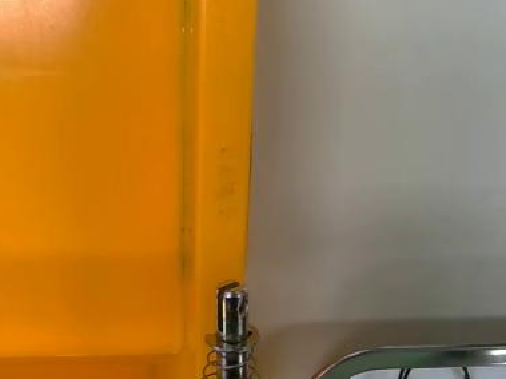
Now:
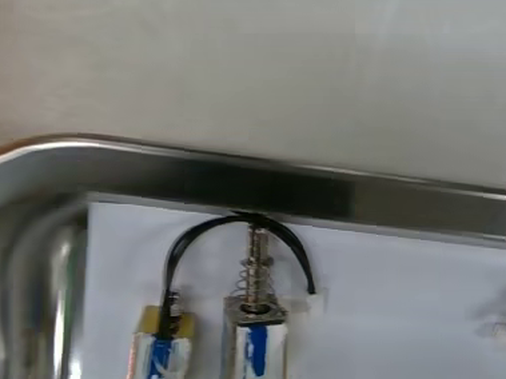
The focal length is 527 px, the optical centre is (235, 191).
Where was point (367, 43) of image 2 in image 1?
[492, 257]
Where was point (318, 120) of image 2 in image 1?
[467, 296]
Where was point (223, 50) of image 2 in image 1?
[418, 271]
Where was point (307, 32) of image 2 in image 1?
[461, 257]
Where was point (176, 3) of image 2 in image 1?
[395, 254]
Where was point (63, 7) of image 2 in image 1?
[339, 265]
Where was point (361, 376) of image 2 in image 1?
out of view
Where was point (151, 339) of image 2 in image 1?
out of view
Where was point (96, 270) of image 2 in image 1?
out of view
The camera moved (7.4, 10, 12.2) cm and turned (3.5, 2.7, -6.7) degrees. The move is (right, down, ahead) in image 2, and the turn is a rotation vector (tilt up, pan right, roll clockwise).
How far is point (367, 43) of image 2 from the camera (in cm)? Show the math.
In image 1: (492, 257)
Lens distortion: small
With the camera's turn undone = (492, 257) rotated by (-3.5, -2.7, 6.7) degrees = (453, 316)
Disparity in y = 316 − 43 = 273 px
Pixels from centre = 316 − 191 = 125 px
Depth = (focal length × move down − pixels from centre × move ahead) ÷ disparity = (527 × 10 − 125 × 12.2) ÷ 273 = (5270 − 1525) ÷ 273 = 3745 ÷ 273 = 13.7 cm
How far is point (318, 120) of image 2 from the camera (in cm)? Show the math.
In image 1: (467, 296)
Lens distortion: small
With the camera's turn undone = (467, 296) rotated by (-3.5, -2.7, 6.7) degrees = (426, 353)
Disparity in y = 353 − 120 = 233 px
Pixels from centre = 353 − 191 = 162 px
Depth = (focal length × move down − pixels from centre × move ahead) ÷ disparity = (527 × 10 − 162 × 12.2) ÷ 233 = (5270 − 1976.4) ÷ 233 = 3293.6 ÷ 233 = 14.1 cm
